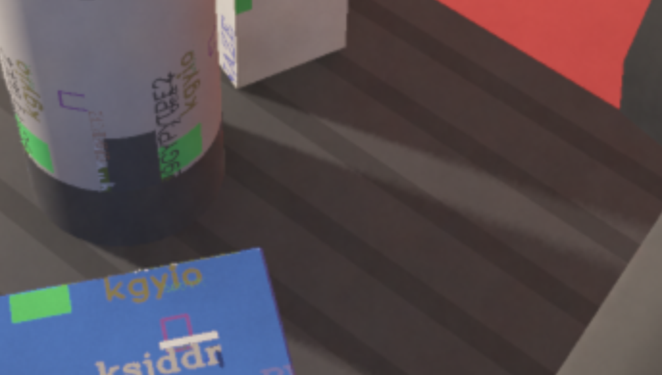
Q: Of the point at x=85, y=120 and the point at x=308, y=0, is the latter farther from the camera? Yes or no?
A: yes
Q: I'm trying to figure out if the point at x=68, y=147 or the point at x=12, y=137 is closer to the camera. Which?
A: the point at x=68, y=147
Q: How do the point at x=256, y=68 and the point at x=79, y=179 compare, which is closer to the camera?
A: the point at x=79, y=179
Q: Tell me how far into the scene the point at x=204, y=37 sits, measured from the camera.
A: about 51.9 cm
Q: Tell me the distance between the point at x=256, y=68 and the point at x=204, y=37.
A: about 12.2 cm
